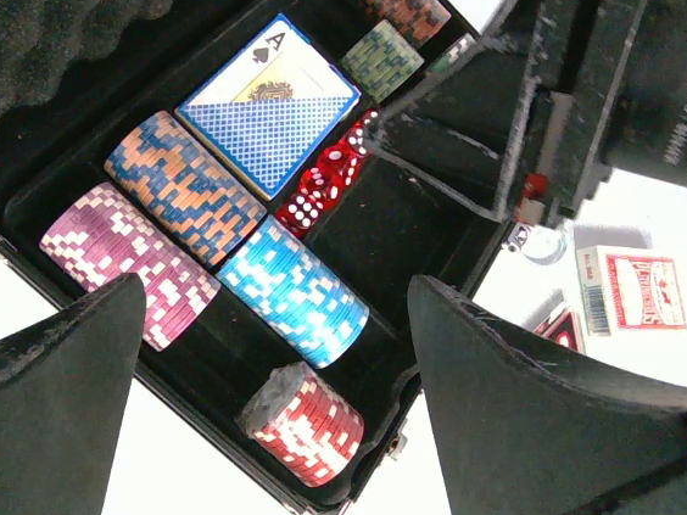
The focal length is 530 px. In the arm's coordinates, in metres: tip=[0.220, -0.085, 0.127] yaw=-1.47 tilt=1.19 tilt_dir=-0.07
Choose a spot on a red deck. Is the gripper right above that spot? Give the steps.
Red deck: at (640, 290)
Where the gripper would land: (203, 314)
Error right in the picture ≈ 0.333 m
Error up in the picture ≈ 0.033 m
Picture right, in the arm's axes = (cos(yaw), sin(yaw)) = (cos(-1.47), sin(-1.47)) = (0.101, -0.995)
Picture up, in the arm's axes = (-sin(yaw), cos(yaw)) = (0.995, 0.101)
Move = error right × picture right + error up × picture up = 0.333 × (0.101, -0.995) + 0.033 × (0.995, 0.101) = (0.066, -0.328) m
New position = tip + move = (0.220, -0.085) + (0.066, -0.328) = (0.286, -0.413) m
Length of the move = √(0.066² + (-0.328)²) = 0.335 m
Lined up (within 0.02 m)? 0.335 ≥ 0.02, so no
